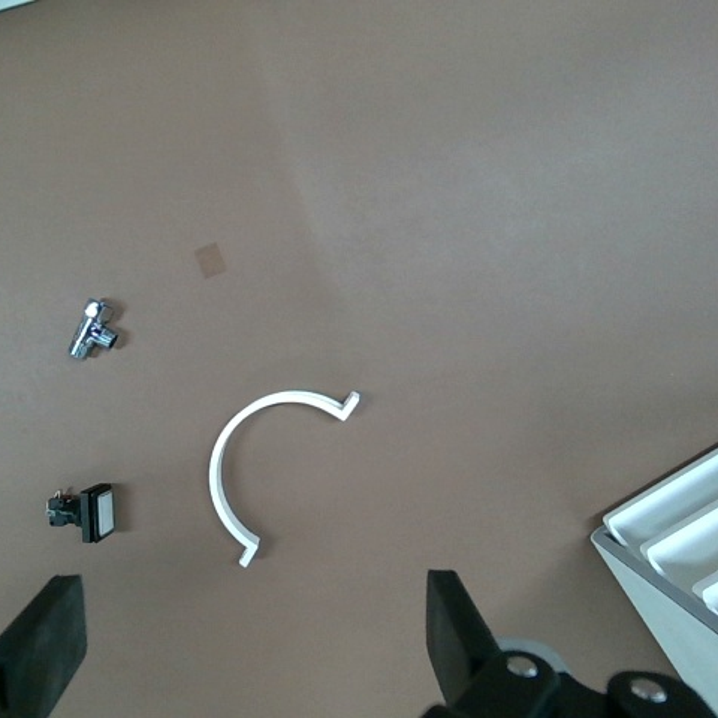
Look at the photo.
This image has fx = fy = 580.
Relative to the jaws, the side-to-side position of the white curved clip at pixel (322, 403) is 35 mm right.
Along the tool axis, the white curved clip at pixel (322, 403) sits beyond the tool tip by 382 mm.
